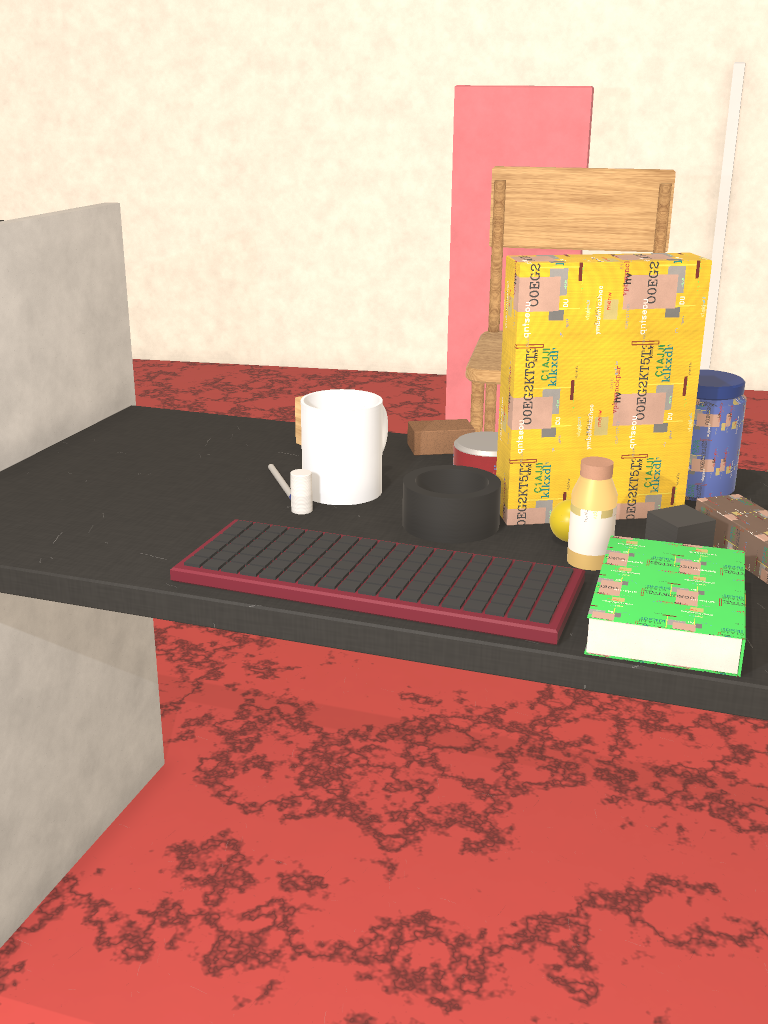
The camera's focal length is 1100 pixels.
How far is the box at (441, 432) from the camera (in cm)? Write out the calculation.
True size ~ 4.3 cm
Endpoints: (441, 420), (442, 453)
Apparent size = sqrt((442 - 441)**2 + (453 - 420)**2) = 33 px
Distance from the camera = focal length * true size / apparent size = 1100 * 4.3 / 33 = 143.3 cm
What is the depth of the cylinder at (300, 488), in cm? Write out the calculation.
True size ~ 4.7 cm
Endpoints: (300, 469), (302, 513)
Apparent size = sqrt((302 - 300)**2 + (513 - 469)**2) = 44 px
Distance from the camera = focal length * true size / apparent size = 1100 * 4.7 / 44 = 117.5 cm
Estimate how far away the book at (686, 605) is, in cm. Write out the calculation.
True size ~ 11.9 cm
Endpoints: (594, 592), (744, 614)
Apparent size = sqrt((744 - 594)**2 + (614 - 592)**2) = 152 px
Distance from the camera = focal length * true size / apparent size = 1100 * 11.9 / 152 = 86.1 cm
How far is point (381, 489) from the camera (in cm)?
122.4
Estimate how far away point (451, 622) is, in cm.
92.2
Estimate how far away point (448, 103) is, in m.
3.802
